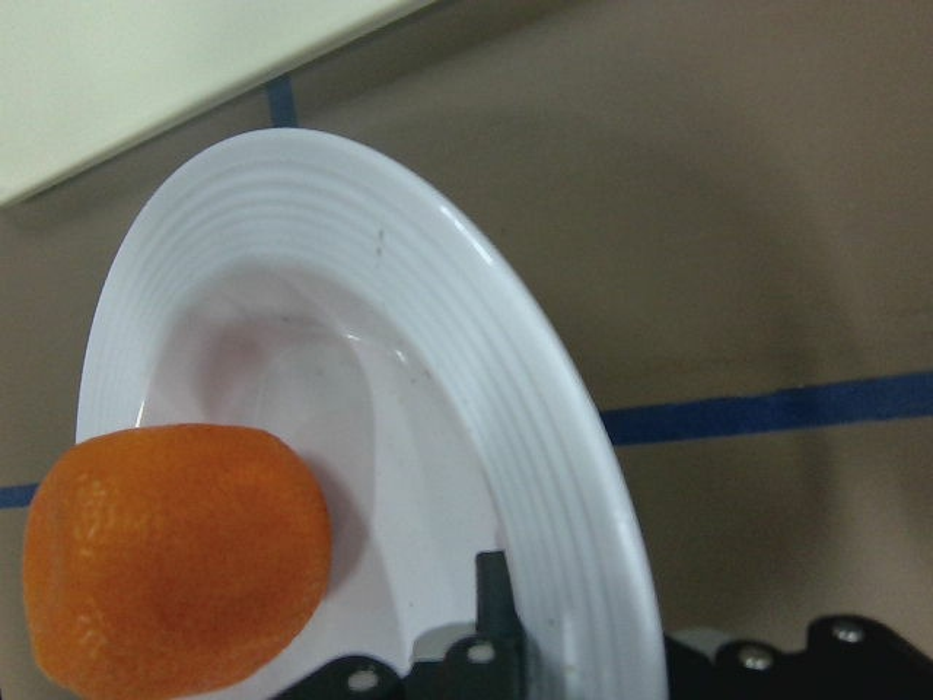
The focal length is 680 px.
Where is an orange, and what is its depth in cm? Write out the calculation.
Position in the image: (177, 568)
Endpoints: (24, 562), (328, 562)
Apparent span = 328 - 24 = 304 px
Actual span: about 7.6 cm
Depth = focal length * actual span / apparent span = 680 * 7.6 / 304 = 17.0 cm
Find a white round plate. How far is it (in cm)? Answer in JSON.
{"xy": [299, 292], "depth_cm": 16.8}
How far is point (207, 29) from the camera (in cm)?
22.9
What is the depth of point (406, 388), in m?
0.170
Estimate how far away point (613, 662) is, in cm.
10.8
